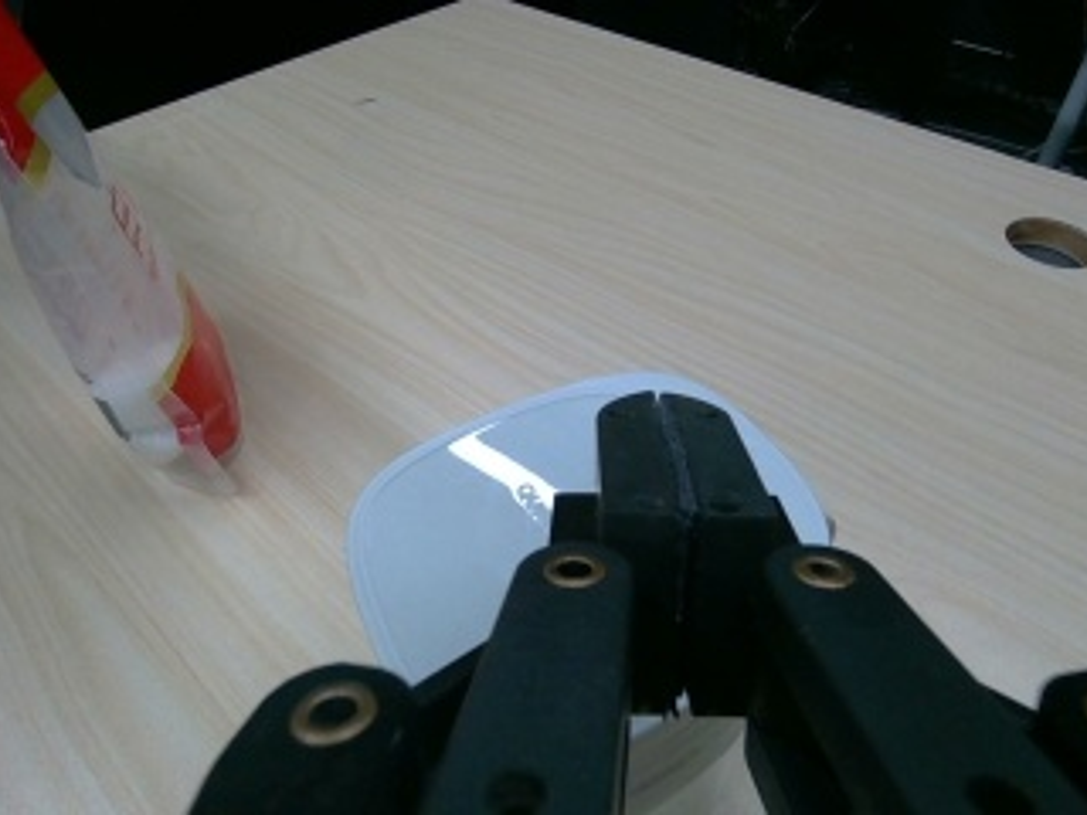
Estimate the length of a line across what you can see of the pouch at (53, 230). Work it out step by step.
Real size ~ 3.6 cm
Edges: (17, 254), (120, 188)
Size in the image = sqrt((120 - 17)**2 + (254 - 188)**2) = 122 px
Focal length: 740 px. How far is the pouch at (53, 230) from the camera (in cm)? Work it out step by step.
Depth = focal length * real size / size in the image = 740 * 3.6 / 122 = 21.8 cm
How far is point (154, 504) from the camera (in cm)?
28.6
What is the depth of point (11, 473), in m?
0.298
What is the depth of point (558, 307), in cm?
36.9
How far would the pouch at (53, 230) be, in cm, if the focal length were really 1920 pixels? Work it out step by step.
Depth = focal length * real size / size in the image = 1920 * 3.6 / 122 = 56.7 cm
